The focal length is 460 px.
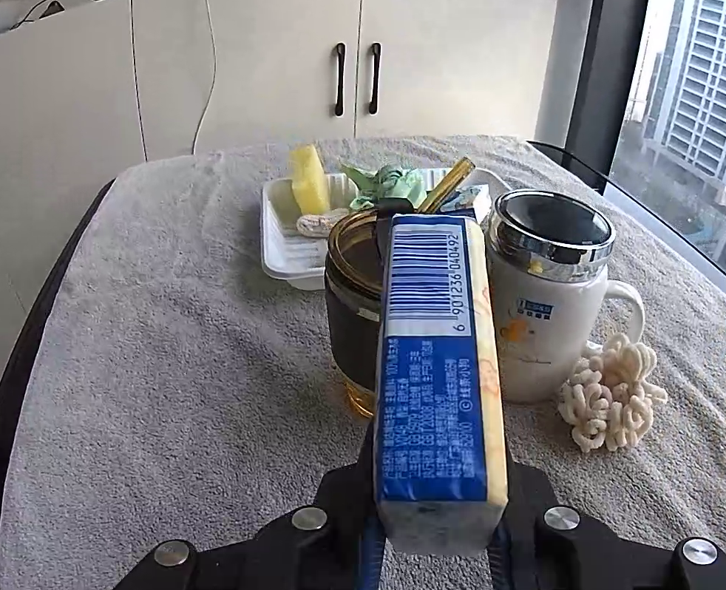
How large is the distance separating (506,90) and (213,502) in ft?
2.752

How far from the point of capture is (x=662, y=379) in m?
0.290

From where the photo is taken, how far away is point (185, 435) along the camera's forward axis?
263mm

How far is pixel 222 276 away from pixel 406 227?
0.314m

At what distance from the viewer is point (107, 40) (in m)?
0.572

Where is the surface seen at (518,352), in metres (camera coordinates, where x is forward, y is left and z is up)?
(0.255, -0.091, -0.033)

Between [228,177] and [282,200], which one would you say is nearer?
[282,200]

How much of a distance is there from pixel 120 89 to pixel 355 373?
68.5 cm

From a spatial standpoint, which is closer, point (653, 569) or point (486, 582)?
point (653, 569)

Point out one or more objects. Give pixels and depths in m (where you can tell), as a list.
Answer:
- chrome lid (551, 222): 0.237 m
- amber straw (446, 185): 0.212 m
- grey towelling cloth (177, 360): 0.315 m
- cream knotted rope ball (613, 393)
- white plastic tray (277, 245)

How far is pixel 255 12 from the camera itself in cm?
61.7

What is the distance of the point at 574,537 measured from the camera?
0.066 metres

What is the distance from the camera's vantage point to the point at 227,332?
33.6 cm

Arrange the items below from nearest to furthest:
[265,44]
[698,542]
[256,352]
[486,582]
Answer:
[698,542]
[486,582]
[256,352]
[265,44]

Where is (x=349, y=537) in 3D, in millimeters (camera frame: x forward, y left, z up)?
(77, 4, -45)

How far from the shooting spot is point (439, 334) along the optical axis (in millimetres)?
91

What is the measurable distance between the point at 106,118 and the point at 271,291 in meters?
0.547

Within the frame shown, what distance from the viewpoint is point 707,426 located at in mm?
248
